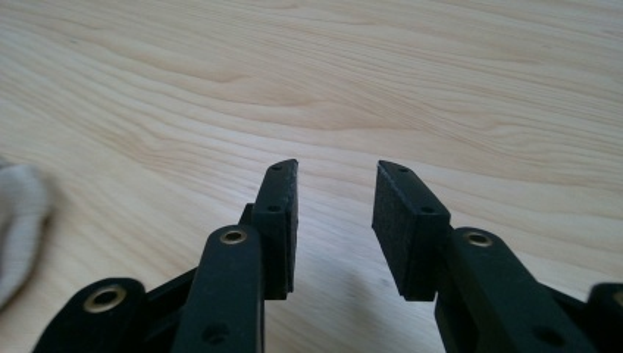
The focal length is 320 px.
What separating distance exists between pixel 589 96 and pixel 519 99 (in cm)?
4.1

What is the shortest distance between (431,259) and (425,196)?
16 mm

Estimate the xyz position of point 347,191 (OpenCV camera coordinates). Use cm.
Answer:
(1.7, 0.7, 14.5)

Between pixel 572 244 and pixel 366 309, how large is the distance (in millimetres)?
88

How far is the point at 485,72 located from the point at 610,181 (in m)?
0.090

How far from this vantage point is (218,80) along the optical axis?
0.197 metres

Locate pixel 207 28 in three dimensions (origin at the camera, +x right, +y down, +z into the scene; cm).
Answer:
(-7.6, -11.0, 23.5)

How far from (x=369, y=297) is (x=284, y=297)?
0.049 m

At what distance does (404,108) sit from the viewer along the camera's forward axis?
17.9 centimetres

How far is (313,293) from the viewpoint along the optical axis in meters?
0.119

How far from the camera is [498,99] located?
18.3 cm

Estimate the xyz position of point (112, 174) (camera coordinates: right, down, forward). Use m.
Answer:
(-0.097, -0.002, 0.155)

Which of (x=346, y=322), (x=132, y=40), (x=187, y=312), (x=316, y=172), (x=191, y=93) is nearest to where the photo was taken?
(x=187, y=312)

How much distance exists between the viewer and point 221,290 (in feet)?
0.183

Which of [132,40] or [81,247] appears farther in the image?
[132,40]

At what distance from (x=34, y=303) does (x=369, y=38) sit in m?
0.230

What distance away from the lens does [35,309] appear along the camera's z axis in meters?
0.118

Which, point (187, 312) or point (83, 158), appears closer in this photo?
point (187, 312)

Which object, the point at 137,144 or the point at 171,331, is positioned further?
the point at 137,144

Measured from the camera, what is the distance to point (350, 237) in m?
0.132

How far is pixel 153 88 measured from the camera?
19.4 cm

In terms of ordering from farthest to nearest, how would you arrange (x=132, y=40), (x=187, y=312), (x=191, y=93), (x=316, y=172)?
(x=132, y=40) → (x=191, y=93) → (x=316, y=172) → (x=187, y=312)

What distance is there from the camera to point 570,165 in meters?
0.152
